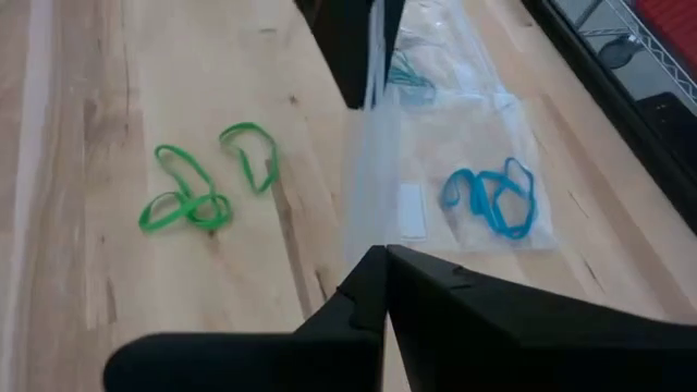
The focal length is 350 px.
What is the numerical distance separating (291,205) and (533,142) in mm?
241

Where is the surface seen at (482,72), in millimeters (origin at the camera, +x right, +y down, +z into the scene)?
(143, -135, 377)

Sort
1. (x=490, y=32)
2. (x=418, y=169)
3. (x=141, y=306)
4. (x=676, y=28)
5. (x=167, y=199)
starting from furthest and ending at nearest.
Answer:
(x=676, y=28), (x=490, y=32), (x=418, y=169), (x=167, y=199), (x=141, y=306)

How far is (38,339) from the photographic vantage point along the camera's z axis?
0.705ft

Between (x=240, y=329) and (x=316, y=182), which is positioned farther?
(x=316, y=182)

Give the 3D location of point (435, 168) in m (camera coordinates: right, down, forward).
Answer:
(0.075, -0.027, 0.312)

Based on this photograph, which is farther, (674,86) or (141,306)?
(674,86)

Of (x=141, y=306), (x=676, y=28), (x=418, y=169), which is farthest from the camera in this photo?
(x=676, y=28)

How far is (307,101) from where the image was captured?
12.82 inches

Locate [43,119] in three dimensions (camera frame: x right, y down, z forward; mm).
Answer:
(-247, -64, 282)

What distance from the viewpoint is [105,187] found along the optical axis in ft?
0.86

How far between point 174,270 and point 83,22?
0.885 ft

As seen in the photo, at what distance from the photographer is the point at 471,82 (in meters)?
0.37

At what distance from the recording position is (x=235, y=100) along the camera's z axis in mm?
315

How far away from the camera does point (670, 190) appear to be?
33.3cm

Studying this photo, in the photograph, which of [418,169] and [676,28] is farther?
[676,28]

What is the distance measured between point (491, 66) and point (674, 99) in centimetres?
49.7

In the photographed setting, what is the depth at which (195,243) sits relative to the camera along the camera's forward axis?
0.25 meters

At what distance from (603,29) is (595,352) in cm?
174.5

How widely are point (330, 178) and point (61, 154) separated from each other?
209 millimetres

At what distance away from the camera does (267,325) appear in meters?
0.24

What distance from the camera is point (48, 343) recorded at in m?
0.21

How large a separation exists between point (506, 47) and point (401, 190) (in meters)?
0.24
